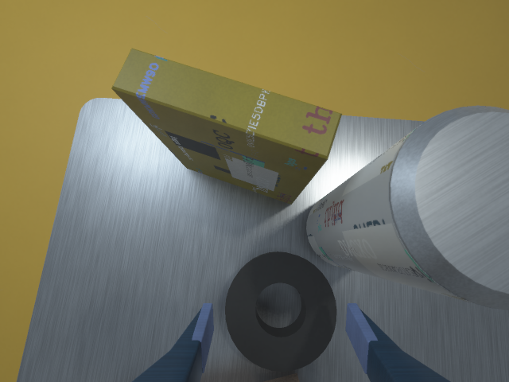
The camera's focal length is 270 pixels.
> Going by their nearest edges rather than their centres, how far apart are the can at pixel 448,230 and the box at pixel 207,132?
approx. 1.4 centimeters
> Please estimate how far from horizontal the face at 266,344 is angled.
approx. 0 degrees
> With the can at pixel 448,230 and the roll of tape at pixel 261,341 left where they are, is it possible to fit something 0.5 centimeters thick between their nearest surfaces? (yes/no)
yes
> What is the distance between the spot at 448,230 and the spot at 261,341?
approx. 13.8 centimeters
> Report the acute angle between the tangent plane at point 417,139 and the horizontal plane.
approx. 45 degrees
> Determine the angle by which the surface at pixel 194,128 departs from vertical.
approx. 0 degrees
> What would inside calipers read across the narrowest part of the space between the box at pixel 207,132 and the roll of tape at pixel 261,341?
approx. 3.5 centimeters
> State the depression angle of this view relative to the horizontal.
approx. 79 degrees
